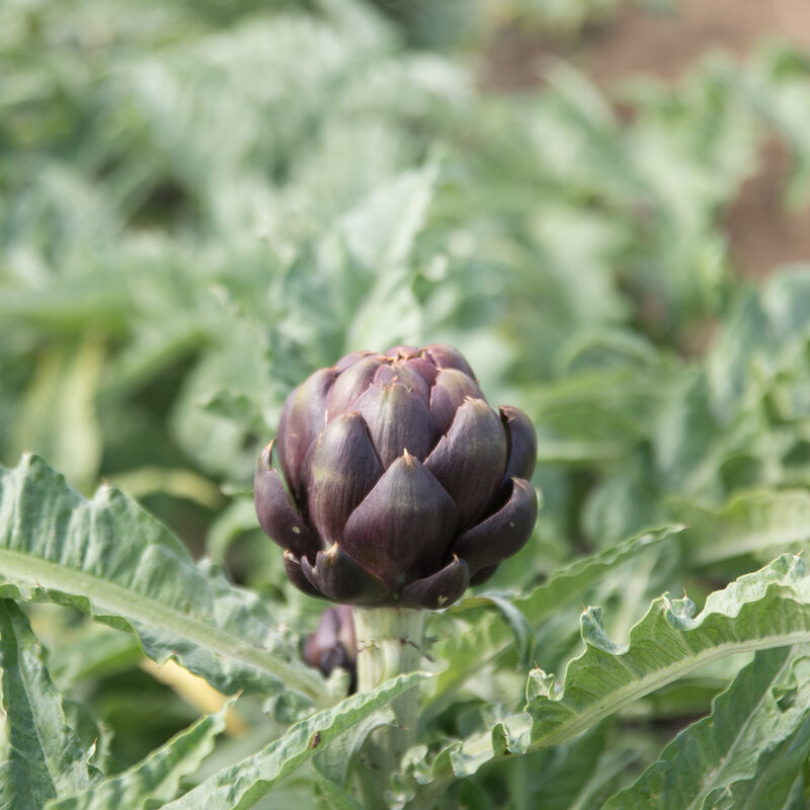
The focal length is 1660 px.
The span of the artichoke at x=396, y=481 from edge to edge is 88 mm.
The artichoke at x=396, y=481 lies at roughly 502 mm from the camera.
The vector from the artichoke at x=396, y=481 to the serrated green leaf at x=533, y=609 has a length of 111 mm.
